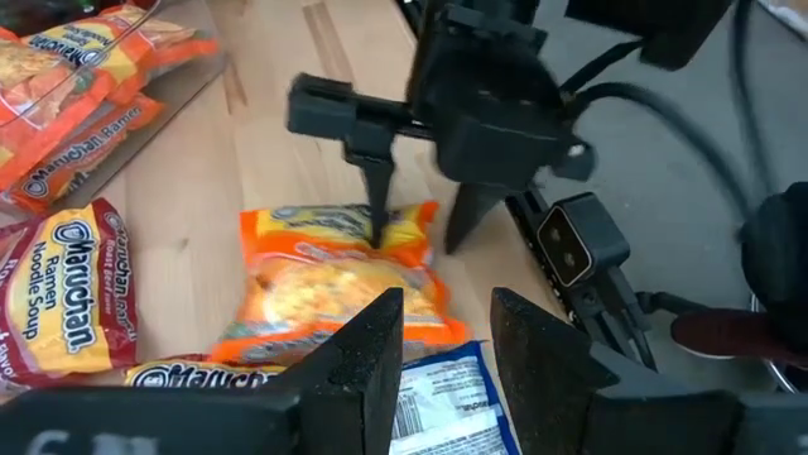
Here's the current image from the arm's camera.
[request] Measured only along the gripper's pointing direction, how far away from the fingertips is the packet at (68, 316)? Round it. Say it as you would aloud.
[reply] Twelve centimetres
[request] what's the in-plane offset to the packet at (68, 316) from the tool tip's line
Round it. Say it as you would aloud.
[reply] Twenty-two centimetres left, eight centimetres down
